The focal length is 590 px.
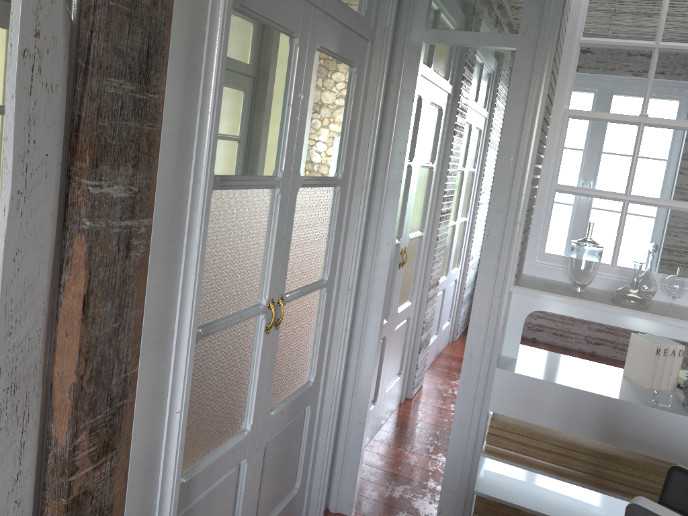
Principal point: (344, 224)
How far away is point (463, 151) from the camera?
4676 mm

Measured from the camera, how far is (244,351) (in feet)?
6.14

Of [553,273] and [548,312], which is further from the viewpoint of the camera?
[548,312]

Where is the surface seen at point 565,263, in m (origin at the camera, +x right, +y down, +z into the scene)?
(0.98, 0.17, 2.63)

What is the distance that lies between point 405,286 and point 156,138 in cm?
263

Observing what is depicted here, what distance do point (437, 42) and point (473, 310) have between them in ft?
3.64

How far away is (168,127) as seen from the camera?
49.3 inches

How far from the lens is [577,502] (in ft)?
8.30

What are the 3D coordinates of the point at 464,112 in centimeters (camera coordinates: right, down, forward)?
(84, -78, 413)

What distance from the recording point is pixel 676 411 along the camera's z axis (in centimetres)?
223

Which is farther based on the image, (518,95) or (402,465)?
(402,465)

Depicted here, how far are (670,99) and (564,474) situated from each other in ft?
5.20

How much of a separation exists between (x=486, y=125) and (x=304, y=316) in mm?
3538

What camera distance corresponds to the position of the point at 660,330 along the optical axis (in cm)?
238

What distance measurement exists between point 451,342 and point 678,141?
136 inches

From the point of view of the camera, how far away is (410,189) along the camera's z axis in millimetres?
3321

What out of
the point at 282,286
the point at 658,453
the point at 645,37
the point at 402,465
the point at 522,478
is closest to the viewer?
the point at 282,286

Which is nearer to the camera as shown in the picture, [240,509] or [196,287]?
[196,287]

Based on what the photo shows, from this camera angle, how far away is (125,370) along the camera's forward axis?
1.26 m

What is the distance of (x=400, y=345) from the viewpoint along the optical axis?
381 cm

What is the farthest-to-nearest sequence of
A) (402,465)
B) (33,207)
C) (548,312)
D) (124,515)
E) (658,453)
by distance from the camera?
1. (548,312)
2. (402,465)
3. (658,453)
4. (124,515)
5. (33,207)

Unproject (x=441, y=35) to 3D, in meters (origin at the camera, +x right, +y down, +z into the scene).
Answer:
(0.40, -0.77, 2.42)

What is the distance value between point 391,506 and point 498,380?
91cm
